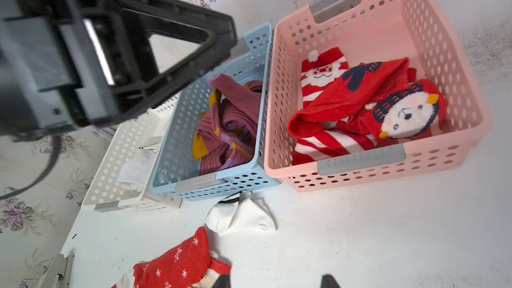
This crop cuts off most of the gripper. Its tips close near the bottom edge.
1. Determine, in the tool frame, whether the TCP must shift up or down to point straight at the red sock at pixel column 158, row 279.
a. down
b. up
a
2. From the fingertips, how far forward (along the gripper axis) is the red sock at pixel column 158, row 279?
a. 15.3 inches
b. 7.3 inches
b
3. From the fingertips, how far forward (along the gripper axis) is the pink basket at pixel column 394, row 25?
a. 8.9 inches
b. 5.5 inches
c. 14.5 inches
c
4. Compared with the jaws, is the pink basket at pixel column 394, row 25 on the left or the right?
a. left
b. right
b
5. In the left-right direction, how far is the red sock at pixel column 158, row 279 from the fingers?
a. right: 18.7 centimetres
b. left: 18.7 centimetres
b
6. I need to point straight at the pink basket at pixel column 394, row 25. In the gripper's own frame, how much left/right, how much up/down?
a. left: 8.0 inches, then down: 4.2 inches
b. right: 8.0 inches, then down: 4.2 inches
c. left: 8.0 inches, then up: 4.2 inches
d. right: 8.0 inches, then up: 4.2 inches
d
